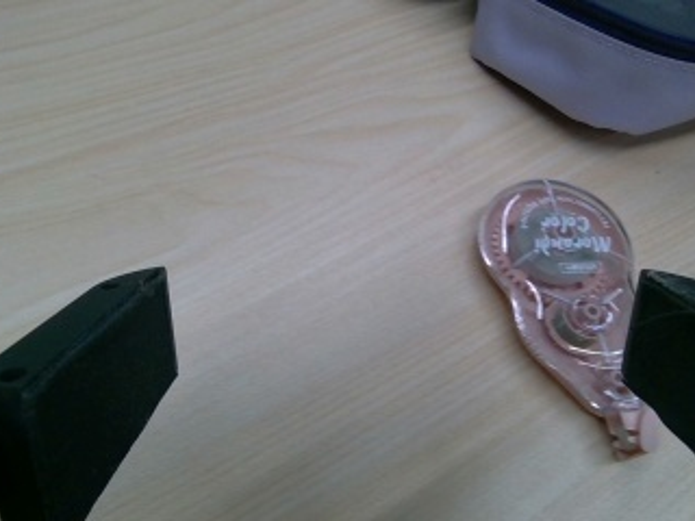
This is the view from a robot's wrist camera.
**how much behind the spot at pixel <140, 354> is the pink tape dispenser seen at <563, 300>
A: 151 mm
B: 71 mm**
B

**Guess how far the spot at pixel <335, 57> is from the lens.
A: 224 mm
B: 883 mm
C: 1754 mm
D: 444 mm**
A

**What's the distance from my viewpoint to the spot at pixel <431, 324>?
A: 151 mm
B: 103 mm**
A

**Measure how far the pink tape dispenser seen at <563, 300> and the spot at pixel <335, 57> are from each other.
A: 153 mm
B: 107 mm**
A

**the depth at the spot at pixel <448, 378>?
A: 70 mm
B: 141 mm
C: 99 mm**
B

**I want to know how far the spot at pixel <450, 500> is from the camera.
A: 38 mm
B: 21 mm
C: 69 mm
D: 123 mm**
D

